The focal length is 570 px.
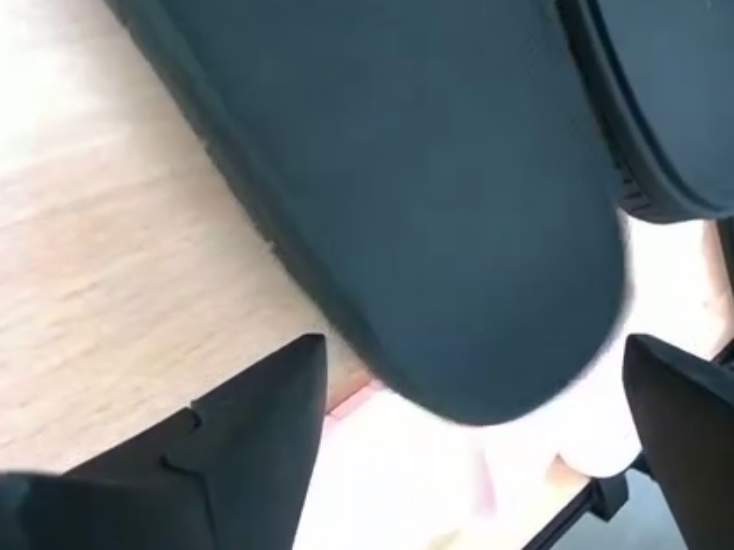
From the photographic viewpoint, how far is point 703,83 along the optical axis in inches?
5.80

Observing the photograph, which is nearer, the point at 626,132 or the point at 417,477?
the point at 626,132

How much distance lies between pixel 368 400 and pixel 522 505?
15.3 cm

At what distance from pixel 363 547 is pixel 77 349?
0.528ft

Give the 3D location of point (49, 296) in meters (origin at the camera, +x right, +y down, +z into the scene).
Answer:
(-0.126, 0.009, 0.241)

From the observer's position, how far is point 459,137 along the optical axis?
0.123 m

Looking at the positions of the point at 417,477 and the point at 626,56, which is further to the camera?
the point at 417,477

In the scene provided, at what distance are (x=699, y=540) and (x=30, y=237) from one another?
0.806 feet

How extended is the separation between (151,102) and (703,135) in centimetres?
21.5

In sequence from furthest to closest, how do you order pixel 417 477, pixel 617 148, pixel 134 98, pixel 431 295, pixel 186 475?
pixel 417 477, pixel 134 98, pixel 617 148, pixel 431 295, pixel 186 475

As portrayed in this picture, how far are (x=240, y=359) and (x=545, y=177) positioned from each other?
188mm

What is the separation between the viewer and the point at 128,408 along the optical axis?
0.844 feet

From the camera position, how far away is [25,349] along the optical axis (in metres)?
0.239

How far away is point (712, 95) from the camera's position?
14.9cm

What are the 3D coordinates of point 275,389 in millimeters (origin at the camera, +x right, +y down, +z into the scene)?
(-12, 16, 82)

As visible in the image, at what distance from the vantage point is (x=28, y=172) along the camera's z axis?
9.24 inches

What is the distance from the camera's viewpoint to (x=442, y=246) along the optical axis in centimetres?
12.1

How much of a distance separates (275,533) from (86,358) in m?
0.195

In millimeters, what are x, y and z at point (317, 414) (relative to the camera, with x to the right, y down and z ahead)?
(-8, 25, 102)

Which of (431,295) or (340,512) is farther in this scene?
(340,512)

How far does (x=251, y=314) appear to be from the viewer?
27.8 cm

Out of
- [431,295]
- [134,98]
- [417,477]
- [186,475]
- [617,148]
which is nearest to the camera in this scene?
[186,475]

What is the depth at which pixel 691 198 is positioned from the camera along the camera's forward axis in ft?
0.482
